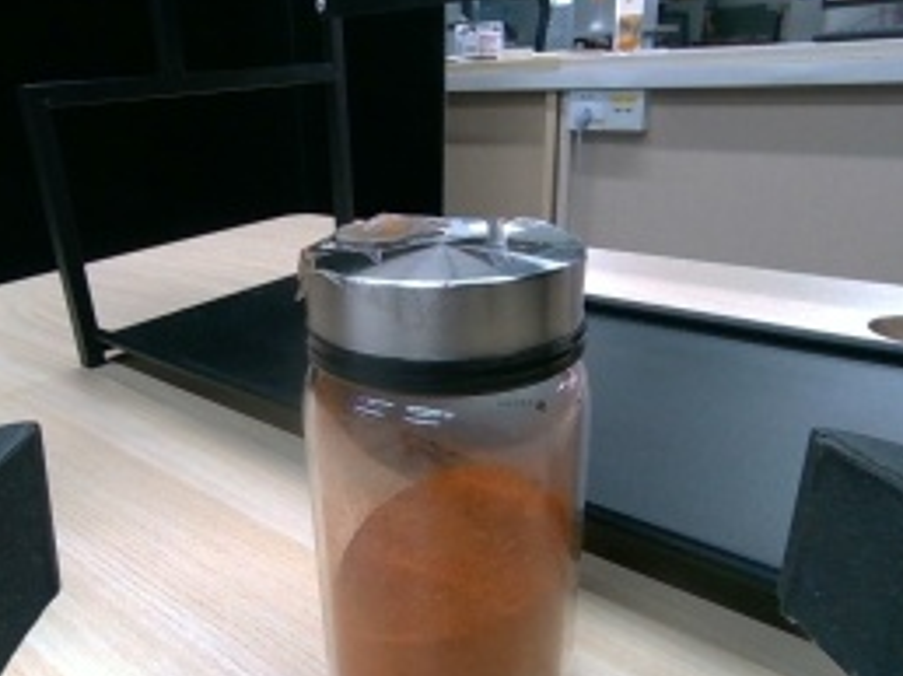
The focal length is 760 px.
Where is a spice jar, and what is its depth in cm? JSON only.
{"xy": [449, 390], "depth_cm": 15.9}
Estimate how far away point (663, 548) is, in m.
0.243
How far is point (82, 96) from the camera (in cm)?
41.8
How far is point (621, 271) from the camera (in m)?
0.588
